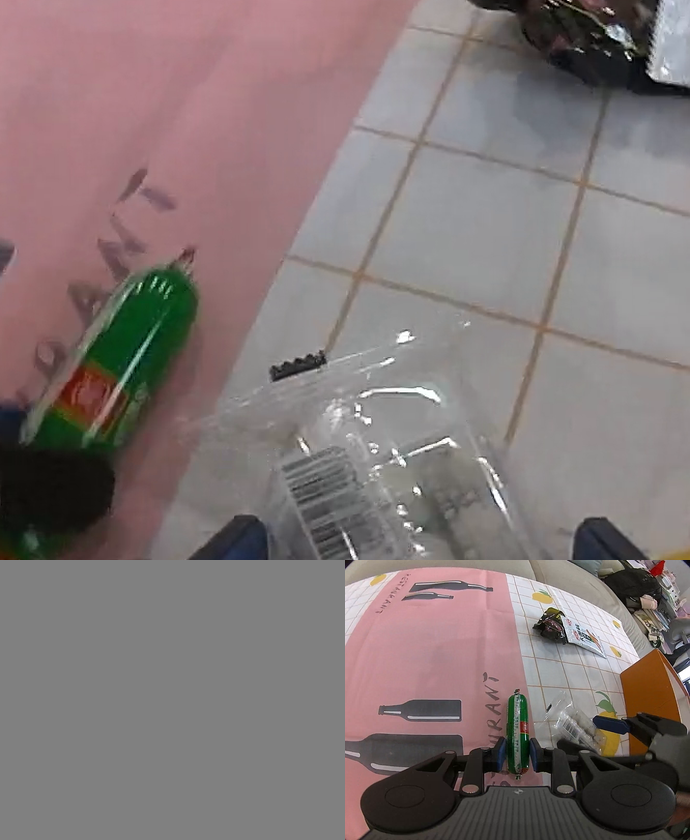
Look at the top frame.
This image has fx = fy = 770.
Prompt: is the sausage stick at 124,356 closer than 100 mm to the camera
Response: no

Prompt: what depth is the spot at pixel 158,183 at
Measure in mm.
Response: 228 mm

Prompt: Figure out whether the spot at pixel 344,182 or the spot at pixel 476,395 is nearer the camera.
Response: the spot at pixel 476,395

